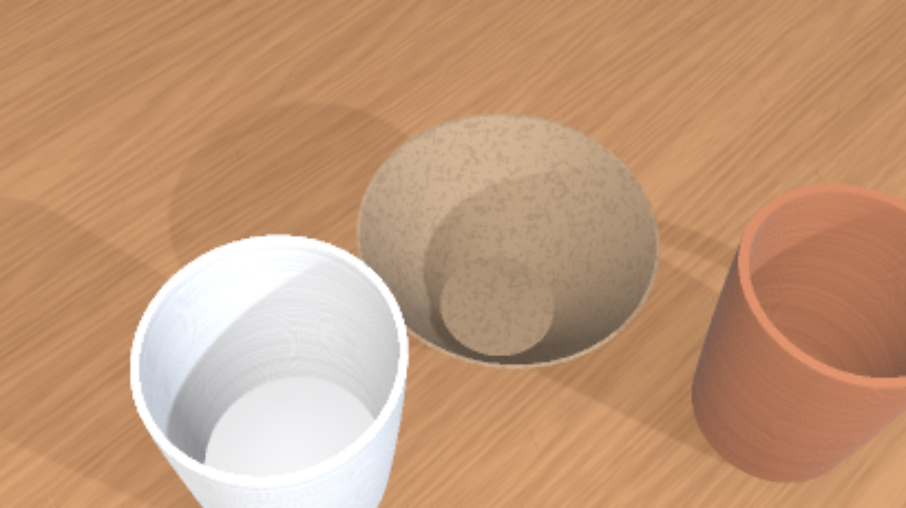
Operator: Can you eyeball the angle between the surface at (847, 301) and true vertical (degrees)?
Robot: 4°
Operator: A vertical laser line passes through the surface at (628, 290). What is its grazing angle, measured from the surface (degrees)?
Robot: 29°
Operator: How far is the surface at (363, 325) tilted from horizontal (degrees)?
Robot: 86°
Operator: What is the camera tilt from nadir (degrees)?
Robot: 32°
